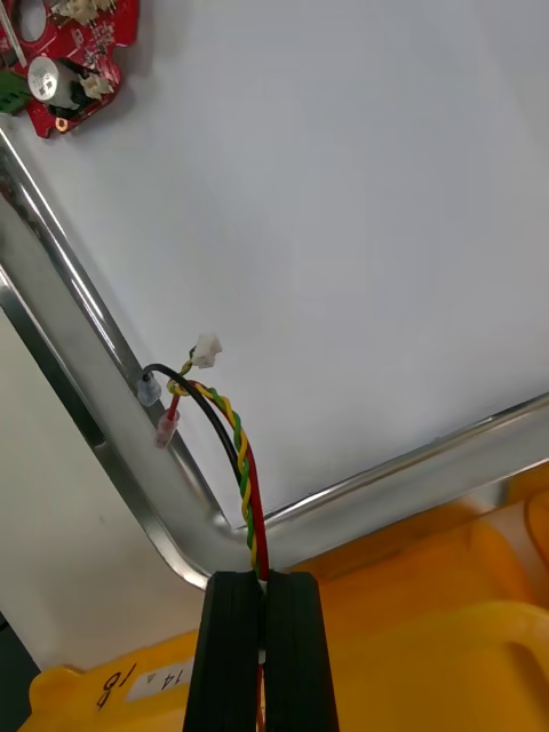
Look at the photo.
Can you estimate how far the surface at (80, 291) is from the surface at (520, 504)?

Straight line: 8.5 in.

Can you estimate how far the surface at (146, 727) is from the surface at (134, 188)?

Straight line: 9.0 in.

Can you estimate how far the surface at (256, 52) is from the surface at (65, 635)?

Straight line: 12.7 in.

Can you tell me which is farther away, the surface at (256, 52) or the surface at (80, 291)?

The surface at (80, 291) lies farther out.

